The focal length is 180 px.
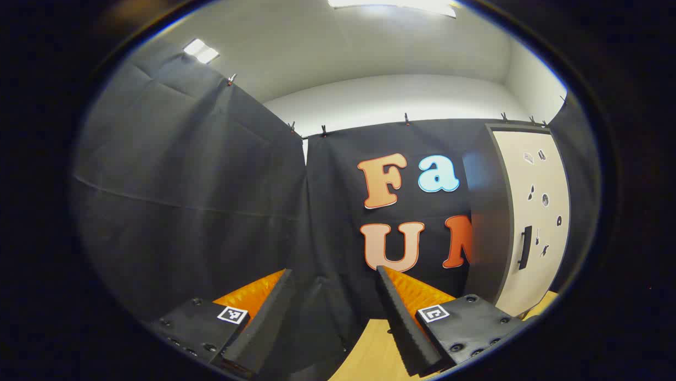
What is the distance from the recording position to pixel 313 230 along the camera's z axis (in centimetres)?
100.1

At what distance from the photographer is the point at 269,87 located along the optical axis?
2.066 meters

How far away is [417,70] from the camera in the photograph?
1.521 metres

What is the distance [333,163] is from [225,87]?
82.9 centimetres

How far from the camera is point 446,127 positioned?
946 mm

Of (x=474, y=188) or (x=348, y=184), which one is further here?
(x=348, y=184)

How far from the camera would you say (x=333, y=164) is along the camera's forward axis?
1137 mm

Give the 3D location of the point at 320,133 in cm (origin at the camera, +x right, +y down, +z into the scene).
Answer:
(-12.8, -48.1, 124.7)

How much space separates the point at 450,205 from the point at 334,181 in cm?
71.2

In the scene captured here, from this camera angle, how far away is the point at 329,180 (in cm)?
110.4

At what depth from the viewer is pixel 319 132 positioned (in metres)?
1.274

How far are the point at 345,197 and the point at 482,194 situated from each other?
0.749 meters

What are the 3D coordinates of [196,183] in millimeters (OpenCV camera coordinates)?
(-431, -23, 406)

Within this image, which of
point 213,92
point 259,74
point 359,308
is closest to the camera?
point 213,92

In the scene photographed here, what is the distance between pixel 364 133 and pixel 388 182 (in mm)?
434

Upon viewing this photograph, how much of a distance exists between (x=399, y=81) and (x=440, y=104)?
24.19 inches

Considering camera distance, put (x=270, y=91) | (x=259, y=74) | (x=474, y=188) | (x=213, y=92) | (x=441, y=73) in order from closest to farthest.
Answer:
1. (x=213, y=92)
2. (x=474, y=188)
3. (x=441, y=73)
4. (x=259, y=74)
5. (x=270, y=91)

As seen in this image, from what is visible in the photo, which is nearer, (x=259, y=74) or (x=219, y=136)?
(x=219, y=136)

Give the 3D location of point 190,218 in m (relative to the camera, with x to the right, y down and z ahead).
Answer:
(-0.424, 0.092, 0.368)

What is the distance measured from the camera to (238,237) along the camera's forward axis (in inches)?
20.92

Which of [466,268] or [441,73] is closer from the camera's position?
[466,268]

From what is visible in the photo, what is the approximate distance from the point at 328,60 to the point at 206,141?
2.026m

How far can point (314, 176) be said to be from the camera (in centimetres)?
111.9
